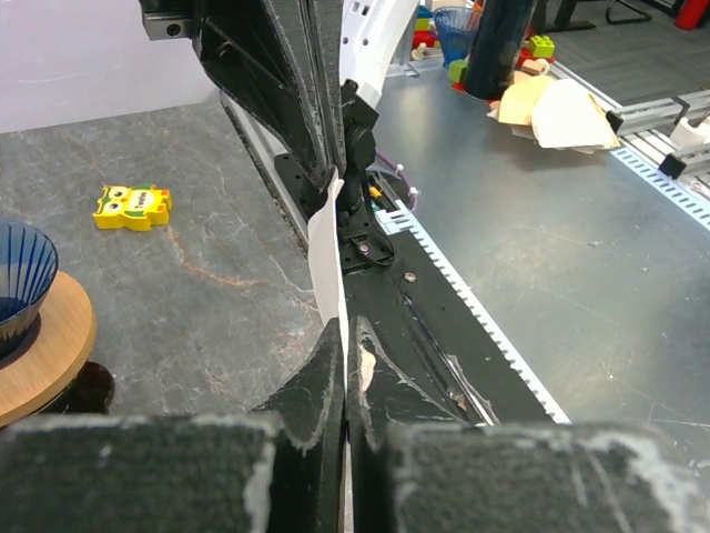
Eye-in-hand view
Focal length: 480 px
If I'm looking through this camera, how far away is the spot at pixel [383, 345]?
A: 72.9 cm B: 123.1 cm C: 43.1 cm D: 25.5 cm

C

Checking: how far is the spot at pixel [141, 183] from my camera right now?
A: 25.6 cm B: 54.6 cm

B

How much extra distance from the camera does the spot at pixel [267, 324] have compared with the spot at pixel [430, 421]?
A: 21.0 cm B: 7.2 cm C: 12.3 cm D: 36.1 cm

D

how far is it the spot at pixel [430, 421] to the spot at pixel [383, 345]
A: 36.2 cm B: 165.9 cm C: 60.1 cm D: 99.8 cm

A

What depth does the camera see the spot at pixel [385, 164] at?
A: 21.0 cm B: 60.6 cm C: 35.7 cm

B

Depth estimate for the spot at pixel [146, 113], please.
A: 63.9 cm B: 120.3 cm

A

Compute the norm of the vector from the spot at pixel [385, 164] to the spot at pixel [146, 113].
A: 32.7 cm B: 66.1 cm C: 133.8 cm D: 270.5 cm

A

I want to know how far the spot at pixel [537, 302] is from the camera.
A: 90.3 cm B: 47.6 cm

B

